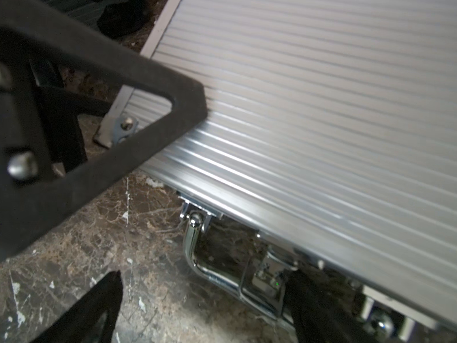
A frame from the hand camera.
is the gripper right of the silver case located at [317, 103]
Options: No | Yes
No
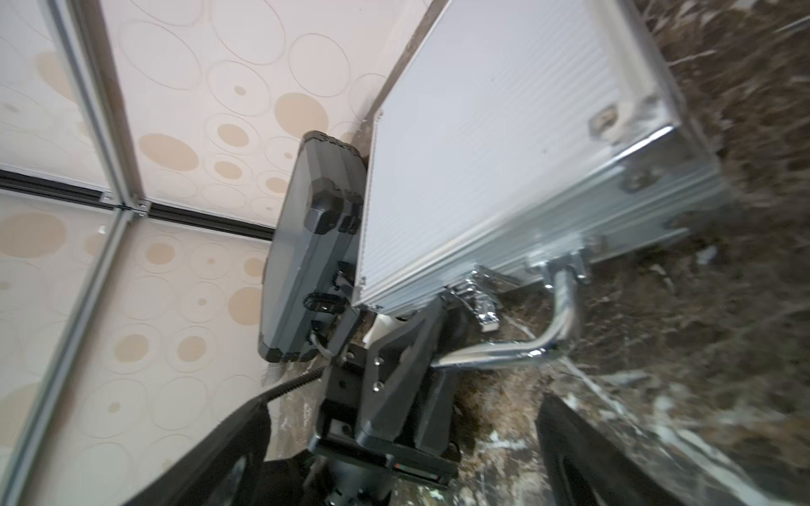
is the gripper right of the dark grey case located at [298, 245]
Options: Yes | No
Yes
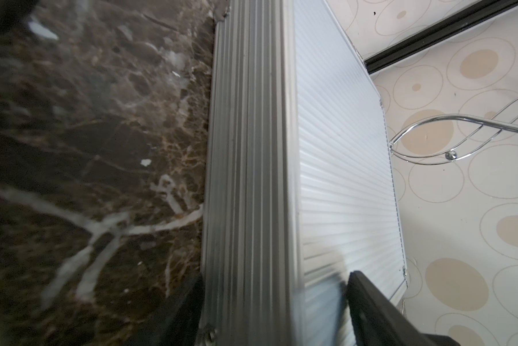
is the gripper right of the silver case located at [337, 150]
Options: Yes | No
No
